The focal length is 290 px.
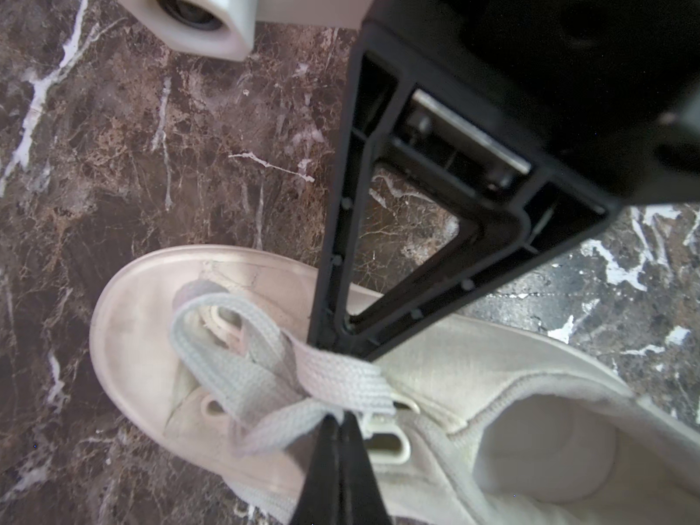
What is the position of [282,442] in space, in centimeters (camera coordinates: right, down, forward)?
(-2.1, 5.1, 8.8)

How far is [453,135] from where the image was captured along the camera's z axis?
0.213ft

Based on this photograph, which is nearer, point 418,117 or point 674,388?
point 418,117

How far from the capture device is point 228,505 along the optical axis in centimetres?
15.7

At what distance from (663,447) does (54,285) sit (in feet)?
0.93

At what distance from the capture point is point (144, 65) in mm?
186

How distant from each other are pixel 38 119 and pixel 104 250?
0.10 m

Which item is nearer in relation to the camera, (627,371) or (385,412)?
(385,412)

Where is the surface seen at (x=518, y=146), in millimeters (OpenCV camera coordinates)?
(33, -22, 60)

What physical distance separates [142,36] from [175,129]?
68 millimetres

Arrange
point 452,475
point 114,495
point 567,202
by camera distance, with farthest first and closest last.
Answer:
point 114,495
point 452,475
point 567,202

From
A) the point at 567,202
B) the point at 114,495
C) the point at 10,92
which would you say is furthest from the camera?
the point at 10,92

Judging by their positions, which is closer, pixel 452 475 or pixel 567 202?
pixel 567 202

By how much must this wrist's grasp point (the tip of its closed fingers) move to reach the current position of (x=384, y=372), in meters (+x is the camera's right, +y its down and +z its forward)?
(0.016, -0.016, 0.005)

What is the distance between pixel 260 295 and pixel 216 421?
51 mm

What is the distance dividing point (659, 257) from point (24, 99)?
1.331ft

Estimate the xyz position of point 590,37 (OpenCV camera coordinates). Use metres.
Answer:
(0.035, -0.031, 0.045)

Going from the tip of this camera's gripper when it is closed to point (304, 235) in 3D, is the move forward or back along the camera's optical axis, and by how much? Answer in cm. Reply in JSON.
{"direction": "forward", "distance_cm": 8.2}

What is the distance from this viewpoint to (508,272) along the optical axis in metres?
0.07

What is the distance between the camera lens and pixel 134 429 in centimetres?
16.0

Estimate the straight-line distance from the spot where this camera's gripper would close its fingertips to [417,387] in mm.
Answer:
30

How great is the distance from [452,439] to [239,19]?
0.13 meters

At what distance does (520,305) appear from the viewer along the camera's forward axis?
0.18 meters

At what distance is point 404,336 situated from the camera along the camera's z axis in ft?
0.27

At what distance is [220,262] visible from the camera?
12.9 cm

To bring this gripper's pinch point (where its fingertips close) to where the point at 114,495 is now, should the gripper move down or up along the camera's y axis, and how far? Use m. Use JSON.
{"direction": "down", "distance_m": 0.069}

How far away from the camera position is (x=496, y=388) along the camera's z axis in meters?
0.09
